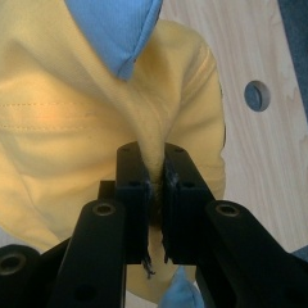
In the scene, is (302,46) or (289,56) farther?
(302,46)

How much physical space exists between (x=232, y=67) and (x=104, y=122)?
37.1cm

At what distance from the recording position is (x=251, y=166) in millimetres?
445

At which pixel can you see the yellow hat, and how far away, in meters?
(42, 128), 0.118 meters

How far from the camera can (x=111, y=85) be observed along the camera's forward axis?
89mm

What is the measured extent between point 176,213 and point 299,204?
1.513 ft

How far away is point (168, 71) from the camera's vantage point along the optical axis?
10.9cm

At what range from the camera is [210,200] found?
0.08m

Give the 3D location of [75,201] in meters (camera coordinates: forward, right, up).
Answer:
(0.134, -0.039, -0.024)

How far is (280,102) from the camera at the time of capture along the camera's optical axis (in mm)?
473

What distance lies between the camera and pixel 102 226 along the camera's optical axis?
6.6 centimetres

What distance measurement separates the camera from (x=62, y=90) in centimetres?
11.3

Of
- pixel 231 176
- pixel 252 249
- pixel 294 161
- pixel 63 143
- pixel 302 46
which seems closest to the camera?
pixel 252 249

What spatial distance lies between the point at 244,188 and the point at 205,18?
0.856 feet

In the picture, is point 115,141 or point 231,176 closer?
point 115,141

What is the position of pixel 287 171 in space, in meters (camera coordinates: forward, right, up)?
(0.472, 0.212, -0.028)

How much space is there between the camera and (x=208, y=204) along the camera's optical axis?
0.257 ft
